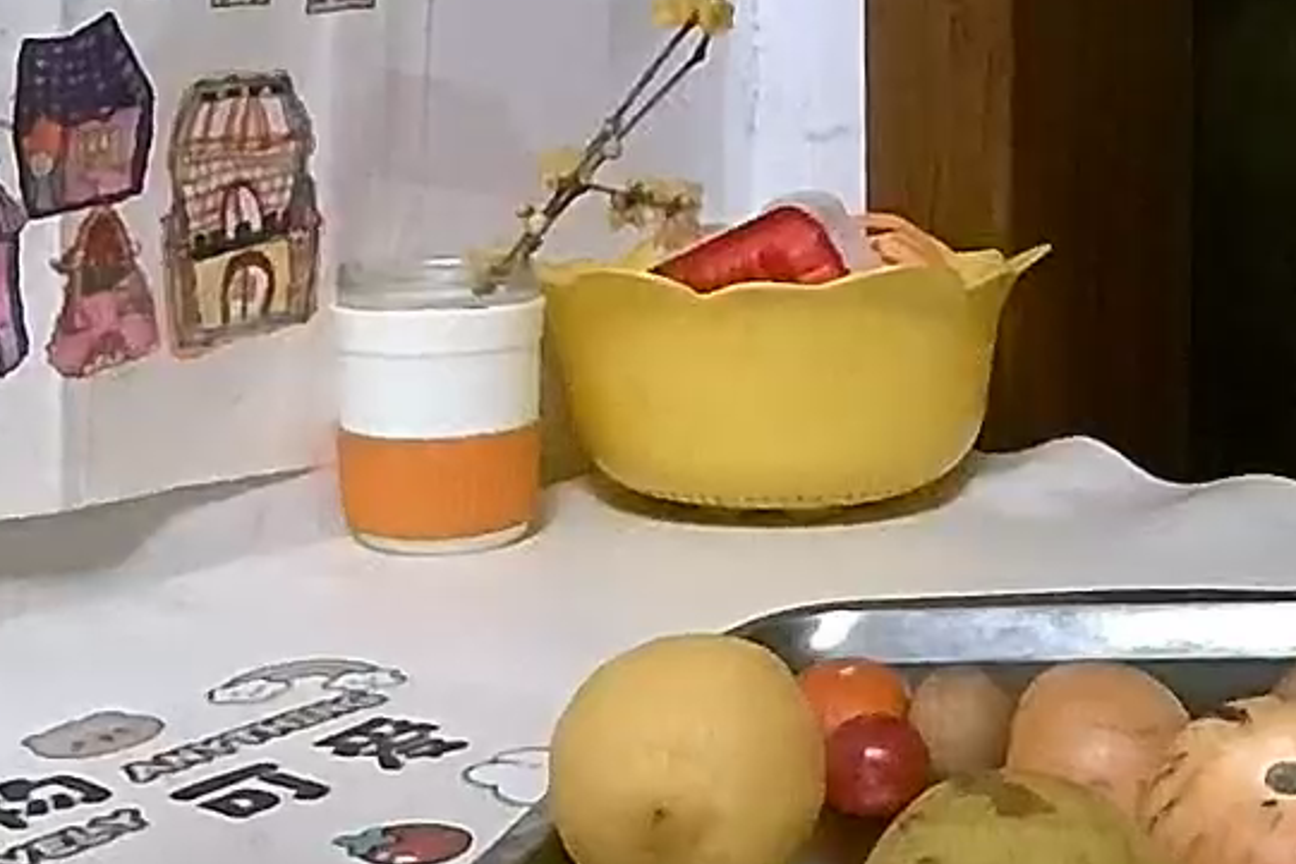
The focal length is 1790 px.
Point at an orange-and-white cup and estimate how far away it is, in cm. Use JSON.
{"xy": [437, 415], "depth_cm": 65.8}
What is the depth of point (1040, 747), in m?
0.347
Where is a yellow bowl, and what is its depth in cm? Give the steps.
Location: (784, 396)
Edge pixels: (565, 393), (988, 376)
Apparent span = √((988 - 565)² + (393 - 376)²) = 423 px
Physical span ≈ 17.1 cm
Depth = focal length × physical span / apparent span = 1790 × 17.1 / 423 = 72.4 cm
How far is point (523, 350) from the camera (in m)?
0.669
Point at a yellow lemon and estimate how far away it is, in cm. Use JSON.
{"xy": [688, 762], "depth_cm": 34.1}
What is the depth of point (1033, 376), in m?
0.863
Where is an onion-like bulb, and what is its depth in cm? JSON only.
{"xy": [1287, 824], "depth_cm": 30.6}
